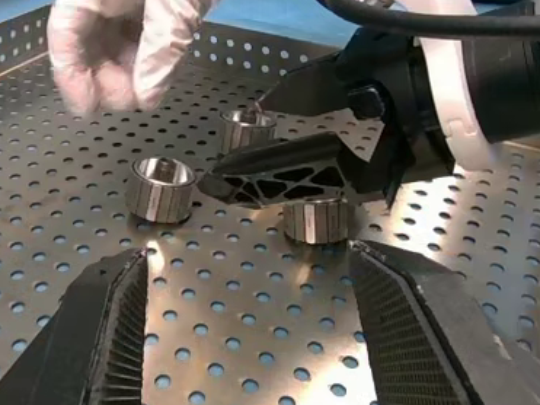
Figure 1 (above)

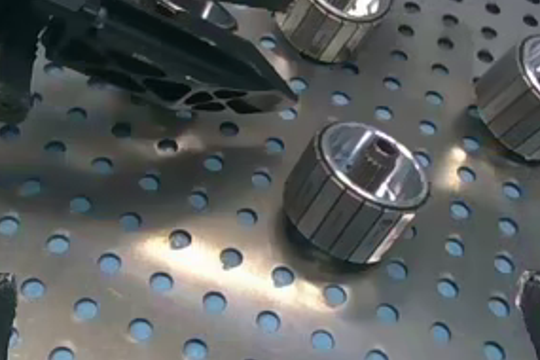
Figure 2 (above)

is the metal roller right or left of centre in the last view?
Right
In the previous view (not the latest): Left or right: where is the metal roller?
Left
